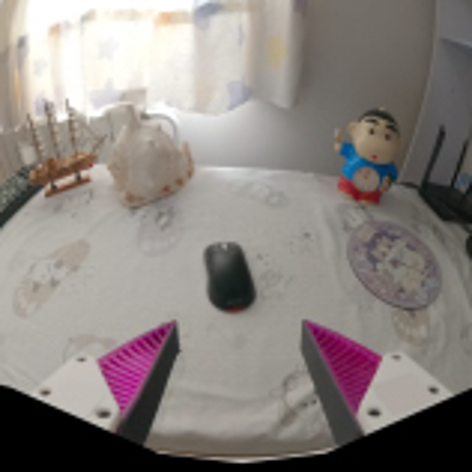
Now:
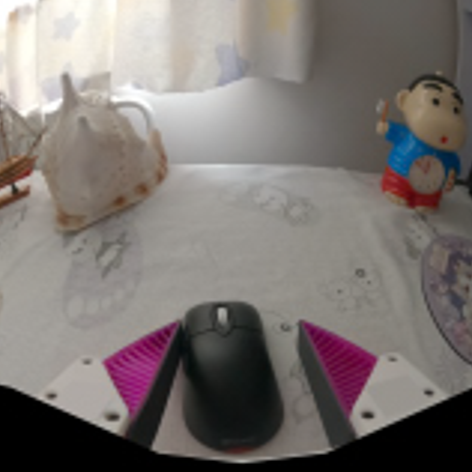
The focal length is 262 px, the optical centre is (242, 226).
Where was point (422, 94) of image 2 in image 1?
[364, 126]
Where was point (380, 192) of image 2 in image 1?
[336, 189]
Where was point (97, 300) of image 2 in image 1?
[159, 242]
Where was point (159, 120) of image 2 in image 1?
[185, 131]
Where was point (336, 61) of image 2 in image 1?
[318, 88]
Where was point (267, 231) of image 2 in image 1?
[255, 210]
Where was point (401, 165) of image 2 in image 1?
[348, 172]
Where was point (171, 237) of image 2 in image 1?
[200, 211]
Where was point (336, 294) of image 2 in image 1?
[289, 244]
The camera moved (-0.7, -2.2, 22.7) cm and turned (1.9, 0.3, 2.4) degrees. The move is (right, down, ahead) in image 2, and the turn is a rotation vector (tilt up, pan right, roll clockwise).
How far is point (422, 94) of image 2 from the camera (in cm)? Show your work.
Same point in image 1: (364, 126)
Lens distortion: too large to triangulate
Depth ~ 26.5 cm
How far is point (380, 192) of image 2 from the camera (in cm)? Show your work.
Same point in image 1: (336, 189)
Lens distortion: too large to triangulate
Depth ~ 38.7 cm
